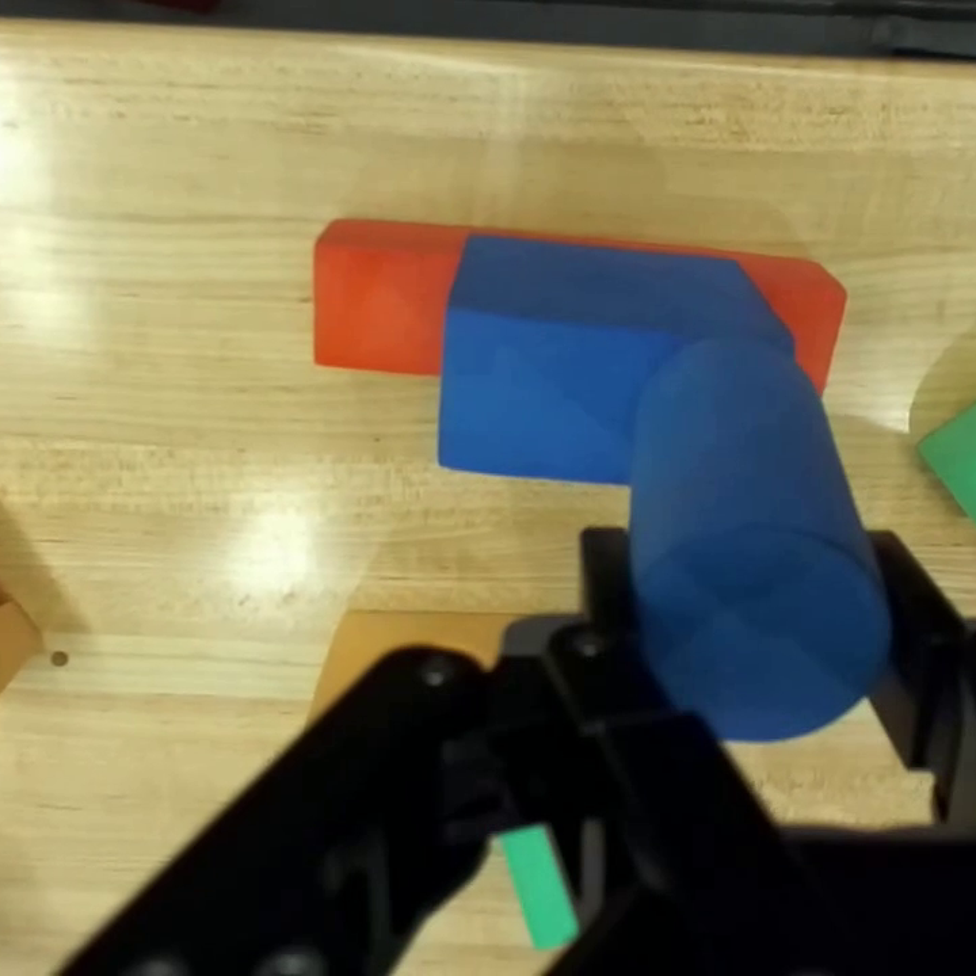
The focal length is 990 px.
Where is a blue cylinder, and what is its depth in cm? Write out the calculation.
Position in the image: (758, 584)
Edge pixels: (633, 568), (855, 512)
Apparent size = sqrt((855 - 633)^2 + (568 - 512)^2) = 229 px
Physical size ≈ 3.4 cm
Distance = focal length * physical size / apparent size = 990 * 3.4 / 229 = 14.7 cm
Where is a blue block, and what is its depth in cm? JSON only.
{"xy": [571, 320], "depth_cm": 20.5}
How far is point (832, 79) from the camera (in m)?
0.29
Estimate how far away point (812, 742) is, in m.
0.39
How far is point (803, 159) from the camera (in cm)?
29.8
